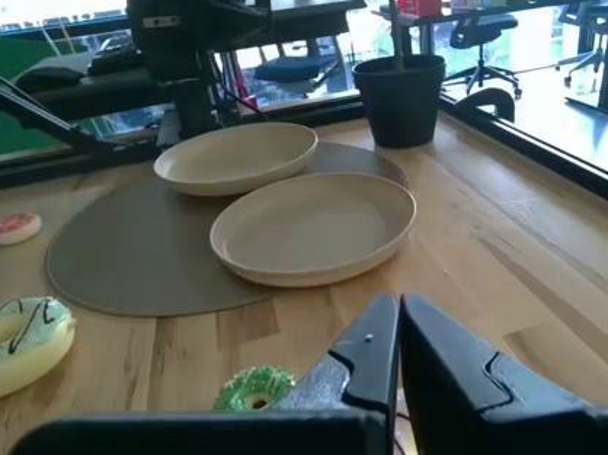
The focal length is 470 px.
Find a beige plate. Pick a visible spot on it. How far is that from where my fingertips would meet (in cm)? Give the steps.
Where the fingertips would meet: at (402, 311), depth ~ 10.9 cm
Beige plate: at (313, 230), depth ~ 44.3 cm
Forward = object depth - fingertip depth = 44.3 - 10.9 = 33.4 cm
Right of the fingertips ~ -5.1 cm
Down from the fingertips ~ -2.0 cm
Distance = sqrt(forward**2 + right**2 + down**2) = sqrt(33.4**2 + (-5.1)**2 + (-2.0)**2) = 33.8 cm
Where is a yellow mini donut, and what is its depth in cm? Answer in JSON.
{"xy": [9, 346], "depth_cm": 29.9}
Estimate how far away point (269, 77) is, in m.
3.199
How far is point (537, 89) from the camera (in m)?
3.774
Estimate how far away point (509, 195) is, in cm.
47.4
